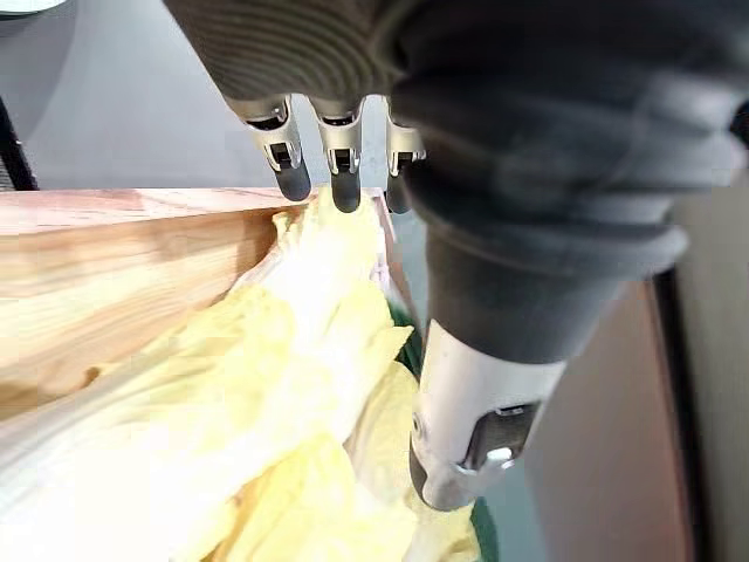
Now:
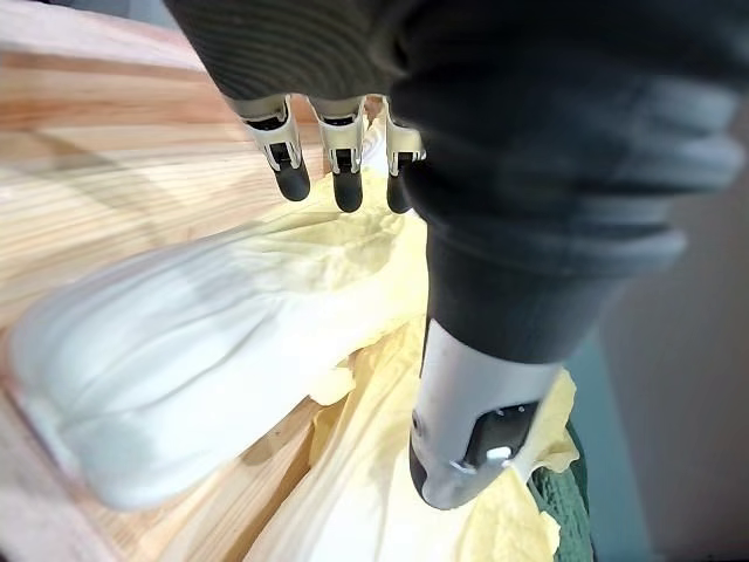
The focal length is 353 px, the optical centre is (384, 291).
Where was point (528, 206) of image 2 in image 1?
on the gripper
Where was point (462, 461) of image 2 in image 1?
on the gripper
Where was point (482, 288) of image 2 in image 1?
on the gripper
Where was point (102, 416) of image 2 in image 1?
out of view
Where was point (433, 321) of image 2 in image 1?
on the gripper
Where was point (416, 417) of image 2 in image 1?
on the gripper
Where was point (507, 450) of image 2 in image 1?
on the gripper
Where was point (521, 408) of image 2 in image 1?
on the gripper
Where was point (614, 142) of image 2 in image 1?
on the gripper
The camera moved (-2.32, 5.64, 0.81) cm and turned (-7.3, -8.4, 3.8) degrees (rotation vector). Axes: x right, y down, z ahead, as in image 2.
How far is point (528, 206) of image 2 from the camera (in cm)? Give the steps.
Match in image 1: it moves with the camera, so can't triangulate
Depth by eye: about 5.2 cm
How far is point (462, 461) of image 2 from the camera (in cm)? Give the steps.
Match in image 1: it moves with the camera, so can't triangulate
Depth by eye: about 9.0 cm
